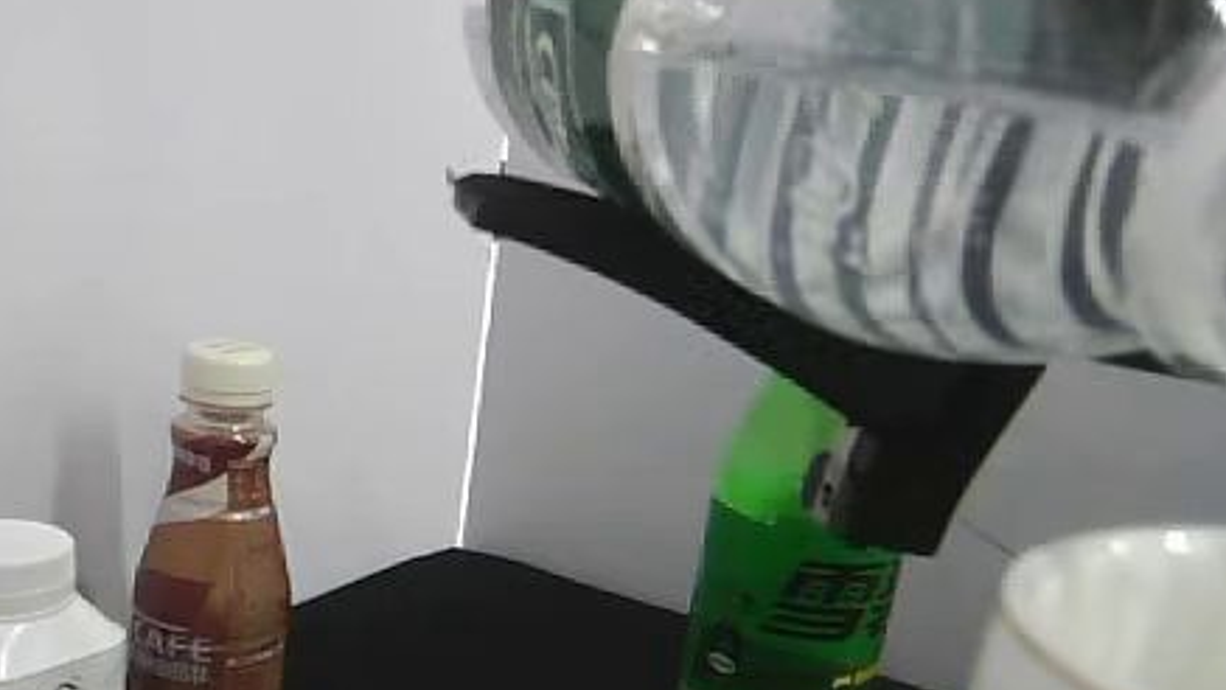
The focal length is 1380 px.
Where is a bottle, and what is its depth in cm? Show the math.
Pixel: (211, 582)
Edge pixels: (143, 557), (283, 563)
Apparent size = √((283 − 143)² + (563 − 557)²) = 140 px
Real size ≈ 5.1 cm
Distance = focal length × real size / apparent size = 1380 × 5.1 / 140 = 50.3 cm
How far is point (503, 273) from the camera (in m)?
0.80
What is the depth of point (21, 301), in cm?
51.0
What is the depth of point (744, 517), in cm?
42.8
